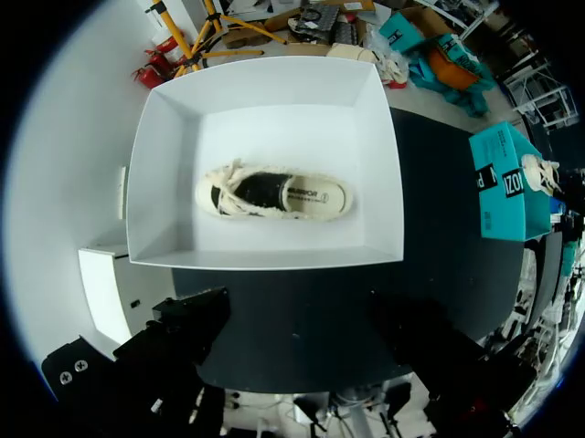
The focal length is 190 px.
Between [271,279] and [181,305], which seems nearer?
[181,305]

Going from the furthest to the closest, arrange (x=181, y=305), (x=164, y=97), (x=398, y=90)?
1. (x=398, y=90)
2. (x=164, y=97)
3. (x=181, y=305)

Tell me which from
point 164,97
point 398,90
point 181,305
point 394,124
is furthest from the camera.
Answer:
point 398,90

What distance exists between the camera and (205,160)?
0.337m

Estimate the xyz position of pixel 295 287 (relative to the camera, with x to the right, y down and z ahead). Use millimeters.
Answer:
(-5, 117, 344)

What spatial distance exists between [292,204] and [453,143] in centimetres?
45.0

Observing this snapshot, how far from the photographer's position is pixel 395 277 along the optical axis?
34.8 cm

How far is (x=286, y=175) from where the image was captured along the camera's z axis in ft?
0.948

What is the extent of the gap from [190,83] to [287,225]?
0.317 meters

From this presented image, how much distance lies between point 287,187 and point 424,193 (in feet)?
0.977

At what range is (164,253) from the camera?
0.969ft

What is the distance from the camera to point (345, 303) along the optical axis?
13.62 inches

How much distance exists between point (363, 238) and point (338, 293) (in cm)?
11.4

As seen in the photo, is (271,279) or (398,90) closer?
(271,279)

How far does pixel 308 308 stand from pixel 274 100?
410 mm

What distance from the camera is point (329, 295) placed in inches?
13.59

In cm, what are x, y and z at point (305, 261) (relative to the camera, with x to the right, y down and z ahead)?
(0.9, 4.7, 24.2)

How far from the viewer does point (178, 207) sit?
0.338 m

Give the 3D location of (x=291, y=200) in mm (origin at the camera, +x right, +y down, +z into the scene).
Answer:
(-12, -40, 320)

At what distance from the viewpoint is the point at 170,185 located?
0.313 metres

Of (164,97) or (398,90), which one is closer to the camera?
(164,97)

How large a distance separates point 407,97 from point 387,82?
0.249 m

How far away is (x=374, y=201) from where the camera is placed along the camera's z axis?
29.3 cm
